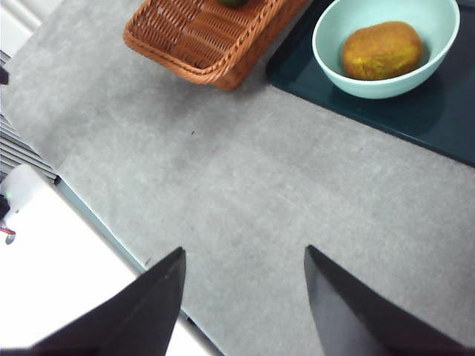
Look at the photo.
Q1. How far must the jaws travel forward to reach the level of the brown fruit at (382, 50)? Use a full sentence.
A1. Projected onto the approach axis, the distance from the fingertips to the brown fruit at (382, 50) comes to 21.5 cm.

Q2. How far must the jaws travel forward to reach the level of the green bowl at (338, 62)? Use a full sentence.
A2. Projected onto the approach axis, the distance from the fingertips to the green bowl at (338, 62) comes to 25.5 cm.

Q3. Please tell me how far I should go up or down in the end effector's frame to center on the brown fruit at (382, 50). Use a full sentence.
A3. The gripper's vertical error to the brown fruit at (382, 50), expressed in its own frame, is 6.9 cm up.

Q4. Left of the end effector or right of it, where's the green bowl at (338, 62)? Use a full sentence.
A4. Horizontally, the green bowl at (338, 62) is offset from the gripper to the right.

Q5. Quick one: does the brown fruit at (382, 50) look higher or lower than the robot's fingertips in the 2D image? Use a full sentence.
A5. The brown fruit at (382, 50) is higher in the 2D image.

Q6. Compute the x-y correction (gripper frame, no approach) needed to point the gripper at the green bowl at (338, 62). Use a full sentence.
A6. The sideways and vertical offset from the gripper's axis to the green bowl at (338, 62) is 9.5 cm right and 5.7 cm up.

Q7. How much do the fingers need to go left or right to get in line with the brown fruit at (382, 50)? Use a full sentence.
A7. Measured sideways from the fingers, the position of the brown fruit at (382, 50) is 12.3 cm right.

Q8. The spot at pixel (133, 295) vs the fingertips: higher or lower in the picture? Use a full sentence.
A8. In the picture, the spot at pixel (133, 295) appears lower than the fingertips.

